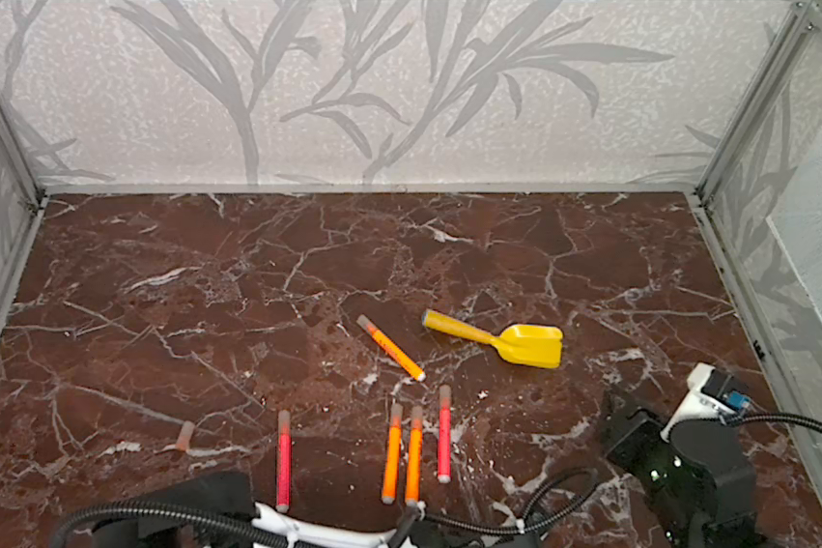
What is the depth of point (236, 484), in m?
0.482
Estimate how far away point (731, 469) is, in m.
0.598
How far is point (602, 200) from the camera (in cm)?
123.4
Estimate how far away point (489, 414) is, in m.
0.968
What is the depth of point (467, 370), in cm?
101.7
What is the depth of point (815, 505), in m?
0.894
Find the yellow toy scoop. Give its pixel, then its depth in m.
(526, 344), 1.035 m
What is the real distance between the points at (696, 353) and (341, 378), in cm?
52.0
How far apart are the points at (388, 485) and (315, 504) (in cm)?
9.5
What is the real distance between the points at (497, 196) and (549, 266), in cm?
16.5
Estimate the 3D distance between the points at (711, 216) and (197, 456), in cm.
96.6
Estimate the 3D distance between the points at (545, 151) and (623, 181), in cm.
17.5
